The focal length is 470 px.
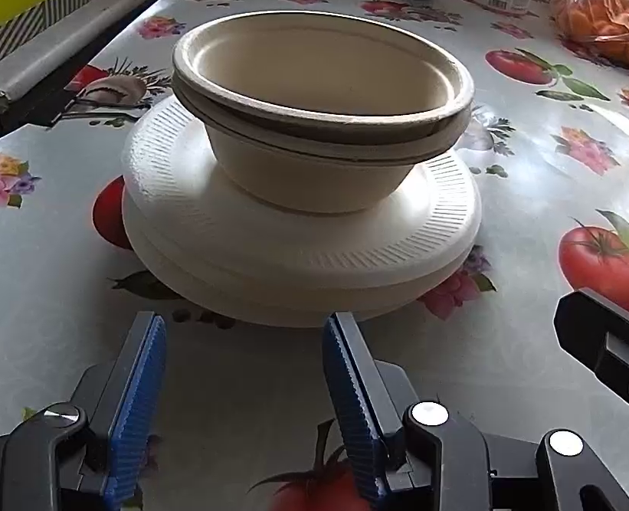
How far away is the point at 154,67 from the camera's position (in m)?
0.343

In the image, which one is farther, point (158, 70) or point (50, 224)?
point (158, 70)

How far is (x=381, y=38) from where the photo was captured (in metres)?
0.232

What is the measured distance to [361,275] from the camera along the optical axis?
6.81 inches

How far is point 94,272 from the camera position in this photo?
0.649 ft

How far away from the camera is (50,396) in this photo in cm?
15.4

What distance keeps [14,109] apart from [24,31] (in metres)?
0.110

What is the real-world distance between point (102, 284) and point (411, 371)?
0.136m

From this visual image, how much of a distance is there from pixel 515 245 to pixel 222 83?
16.8 centimetres

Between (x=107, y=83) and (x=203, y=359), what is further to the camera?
(x=107, y=83)

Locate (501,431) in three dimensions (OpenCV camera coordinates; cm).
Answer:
(7.2, 6.7, 16.1)

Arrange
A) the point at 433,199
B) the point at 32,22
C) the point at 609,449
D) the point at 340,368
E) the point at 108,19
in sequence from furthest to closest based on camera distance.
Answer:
the point at 108,19
the point at 32,22
the point at 433,199
the point at 609,449
the point at 340,368

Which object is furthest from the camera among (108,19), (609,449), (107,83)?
(108,19)

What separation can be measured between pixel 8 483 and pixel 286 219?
6.15 inches

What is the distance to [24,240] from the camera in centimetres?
20.5

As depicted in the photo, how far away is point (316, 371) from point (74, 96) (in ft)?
0.905

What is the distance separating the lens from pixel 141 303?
0.190 meters

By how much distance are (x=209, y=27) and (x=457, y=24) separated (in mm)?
359

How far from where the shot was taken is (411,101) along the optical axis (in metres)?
0.220

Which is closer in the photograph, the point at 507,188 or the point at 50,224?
the point at 50,224

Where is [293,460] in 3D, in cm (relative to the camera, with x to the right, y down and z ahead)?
(-0.5, 7.0, 15.1)

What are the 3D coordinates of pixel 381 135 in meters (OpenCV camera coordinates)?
(0.023, -0.040, 0.153)

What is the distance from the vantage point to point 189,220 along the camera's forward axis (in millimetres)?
181
